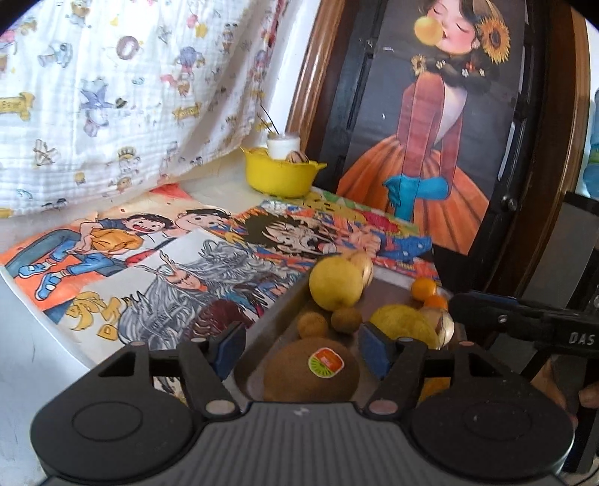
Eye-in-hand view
- nearest to cam (the surface at (308, 220)|the surface at (383, 290)): the surface at (383, 290)
- the surface at (211, 201) ↔ the surface at (243, 144) distance: 8.7 inches
- the surface at (79, 326) to the surface at (146, 247) straight line: 6.6 inches
- nearest to cam (the surface at (234, 223)|the surface at (243, 144)): the surface at (234, 223)
